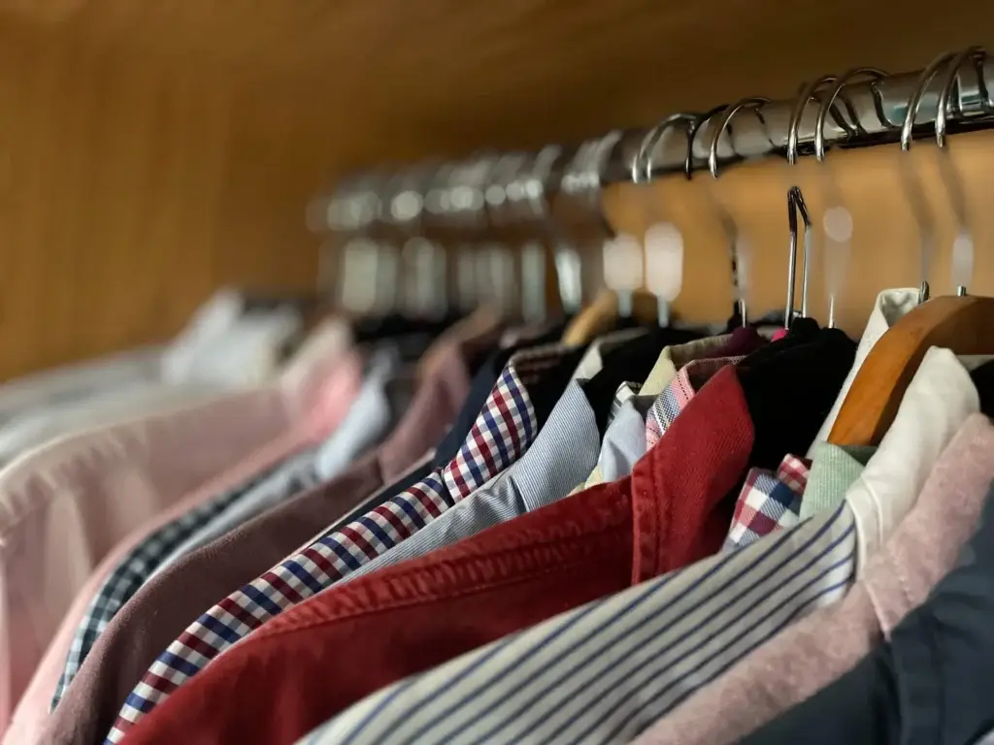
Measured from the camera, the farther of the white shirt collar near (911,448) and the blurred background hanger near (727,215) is the blurred background hanger.
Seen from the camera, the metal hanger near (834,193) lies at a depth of 22.1 inches.
